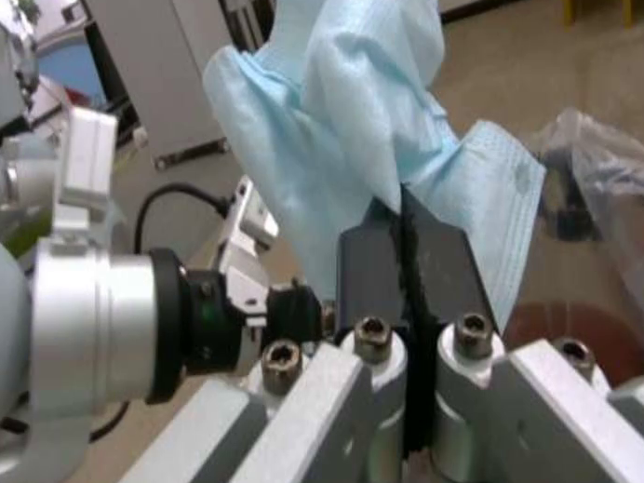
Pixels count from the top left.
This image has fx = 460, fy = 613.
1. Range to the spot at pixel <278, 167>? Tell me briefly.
Roughly 0.14 m.
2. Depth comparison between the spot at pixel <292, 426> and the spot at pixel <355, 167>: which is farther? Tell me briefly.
The spot at pixel <355, 167>, by depth.
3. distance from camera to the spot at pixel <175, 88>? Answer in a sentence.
It's 2.12 m away.
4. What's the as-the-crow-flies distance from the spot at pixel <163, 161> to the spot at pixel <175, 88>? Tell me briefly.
About 0.36 m apart.
